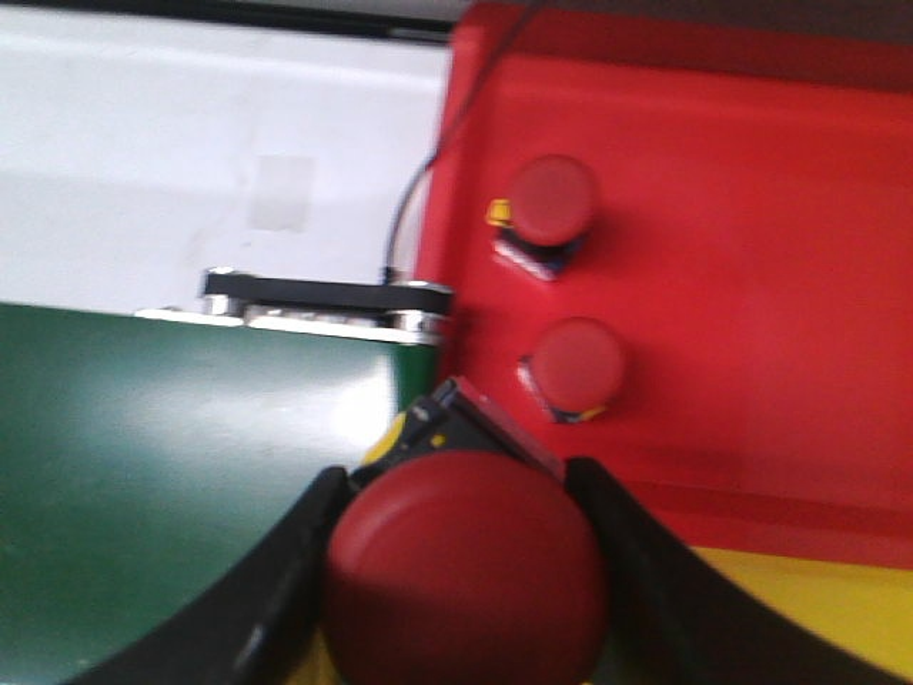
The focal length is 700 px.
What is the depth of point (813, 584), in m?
0.328
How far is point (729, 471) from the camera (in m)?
0.337
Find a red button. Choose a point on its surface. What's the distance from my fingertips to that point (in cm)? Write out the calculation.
Where the fingertips would meet: pixel (469, 519), depth: about 11.7 cm
Red button: pixel (464, 578), depth: about 8.5 cm
Forward = object depth - fingertip depth = 8.5 - 11.7 = -3.2 cm
Right of the fingertips: about -0.1 cm
Down from the fingertips: about -0.2 cm
Total distance = sqrt(forward^2 + right^2 + down^2) = sqrt((-3.2)^2 + (-0.1)^2 + (-0.2)^2) = 3.2 cm
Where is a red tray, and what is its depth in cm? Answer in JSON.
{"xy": [746, 257], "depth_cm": 35.4}
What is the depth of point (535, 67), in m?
0.374
